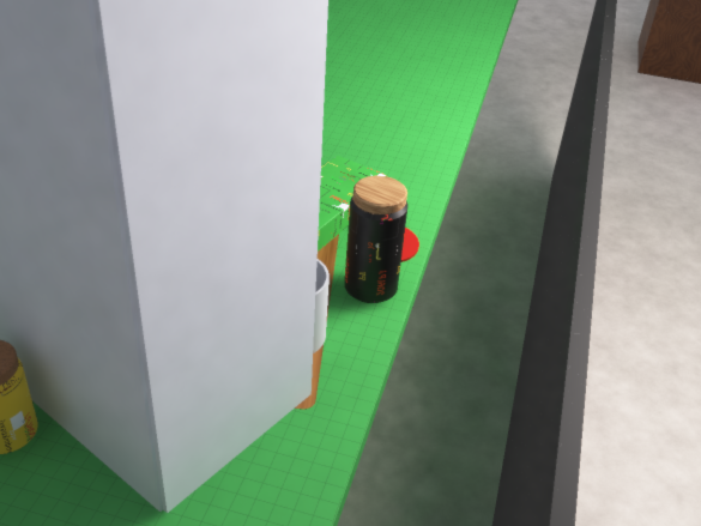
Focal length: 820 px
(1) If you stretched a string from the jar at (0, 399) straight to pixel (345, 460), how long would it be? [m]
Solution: 0.338 m.
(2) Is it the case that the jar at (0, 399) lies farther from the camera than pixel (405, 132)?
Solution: No.
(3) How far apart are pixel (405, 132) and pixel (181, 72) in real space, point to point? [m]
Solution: 0.858 m.
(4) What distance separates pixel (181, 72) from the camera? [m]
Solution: 0.546 m.
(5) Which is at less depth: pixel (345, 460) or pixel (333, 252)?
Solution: Pixel (345, 460).
